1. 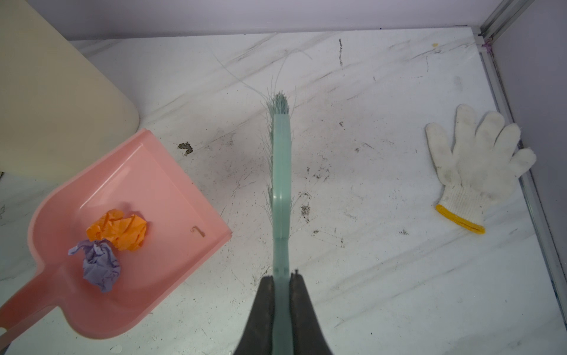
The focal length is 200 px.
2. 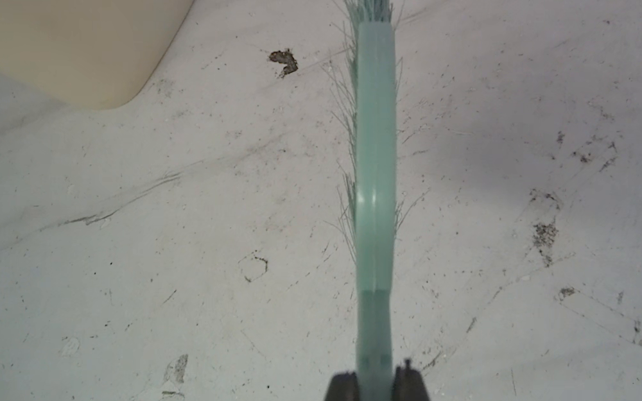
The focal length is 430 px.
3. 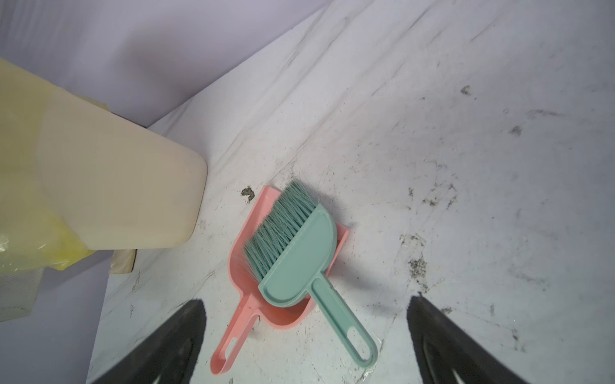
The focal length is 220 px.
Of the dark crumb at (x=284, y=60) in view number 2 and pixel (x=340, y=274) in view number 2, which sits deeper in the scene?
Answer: The dark crumb at (x=284, y=60) in view number 2.
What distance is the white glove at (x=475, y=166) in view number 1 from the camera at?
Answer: 331 mm.
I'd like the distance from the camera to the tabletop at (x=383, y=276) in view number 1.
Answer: 299 mm.
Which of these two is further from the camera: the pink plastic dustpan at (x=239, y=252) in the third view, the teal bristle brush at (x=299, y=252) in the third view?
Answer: The pink plastic dustpan.
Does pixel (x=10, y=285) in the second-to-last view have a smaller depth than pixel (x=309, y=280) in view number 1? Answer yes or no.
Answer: No.
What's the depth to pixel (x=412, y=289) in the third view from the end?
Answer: 291 mm.
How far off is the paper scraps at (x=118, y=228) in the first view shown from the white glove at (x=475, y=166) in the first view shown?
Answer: 504 mm.
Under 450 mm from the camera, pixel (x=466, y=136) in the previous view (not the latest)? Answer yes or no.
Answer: Yes.
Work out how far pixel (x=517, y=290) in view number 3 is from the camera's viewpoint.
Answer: 163 mm.
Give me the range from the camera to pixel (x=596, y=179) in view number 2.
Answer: 280 mm.
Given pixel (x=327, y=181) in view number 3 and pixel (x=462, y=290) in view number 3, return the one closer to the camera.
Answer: Pixel (x=462, y=290) in view number 3.
